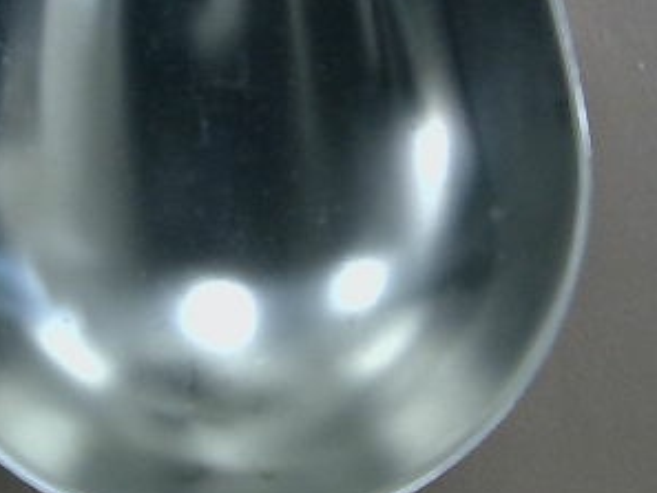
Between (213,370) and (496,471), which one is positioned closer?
(213,370)

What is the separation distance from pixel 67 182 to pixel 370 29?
0.054 m

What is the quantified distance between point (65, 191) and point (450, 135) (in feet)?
0.204

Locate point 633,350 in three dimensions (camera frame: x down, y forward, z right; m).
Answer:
(0.018, 0.195, 0.054)

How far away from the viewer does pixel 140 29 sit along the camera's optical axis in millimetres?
158

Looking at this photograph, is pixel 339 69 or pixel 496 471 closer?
pixel 339 69

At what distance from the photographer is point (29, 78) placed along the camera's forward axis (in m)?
0.153

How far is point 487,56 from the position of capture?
16.6 cm

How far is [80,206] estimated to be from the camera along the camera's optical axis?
6.28 inches

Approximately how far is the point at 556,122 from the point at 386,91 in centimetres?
2.7

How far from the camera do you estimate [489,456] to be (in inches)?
7.67

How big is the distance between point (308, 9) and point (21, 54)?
4.6cm

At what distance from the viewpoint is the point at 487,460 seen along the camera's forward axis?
0.639 ft

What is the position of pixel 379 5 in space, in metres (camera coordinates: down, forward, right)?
(-0.039, 0.164, 0.008)

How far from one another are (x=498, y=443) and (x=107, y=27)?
10.3 centimetres

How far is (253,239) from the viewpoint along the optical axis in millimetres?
165

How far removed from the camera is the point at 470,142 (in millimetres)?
167

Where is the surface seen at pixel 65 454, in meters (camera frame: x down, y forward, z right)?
(0.033, 0.163, -0.042)

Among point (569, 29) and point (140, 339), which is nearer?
point (140, 339)

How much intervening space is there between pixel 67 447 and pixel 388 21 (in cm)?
8.6

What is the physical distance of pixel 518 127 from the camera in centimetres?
16.7
